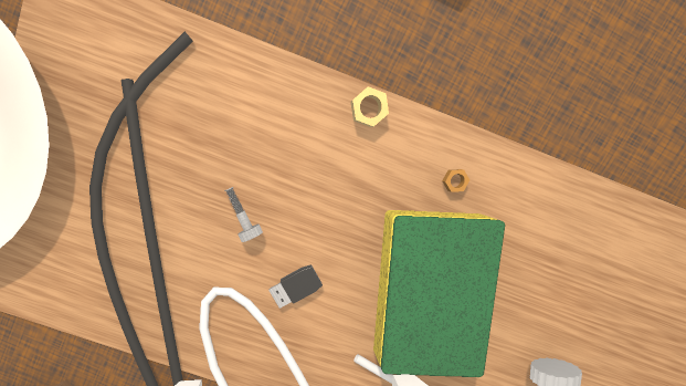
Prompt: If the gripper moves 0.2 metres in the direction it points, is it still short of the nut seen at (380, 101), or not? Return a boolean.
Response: False

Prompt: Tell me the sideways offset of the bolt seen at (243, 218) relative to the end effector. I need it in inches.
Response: Left 1 inch.

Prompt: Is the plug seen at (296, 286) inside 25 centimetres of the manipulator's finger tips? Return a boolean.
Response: True

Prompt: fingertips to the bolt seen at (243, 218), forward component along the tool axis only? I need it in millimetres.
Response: 157 millimetres.

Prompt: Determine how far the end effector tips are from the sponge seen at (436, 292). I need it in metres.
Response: 0.16 metres.

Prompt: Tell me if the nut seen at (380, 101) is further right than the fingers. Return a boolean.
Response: True

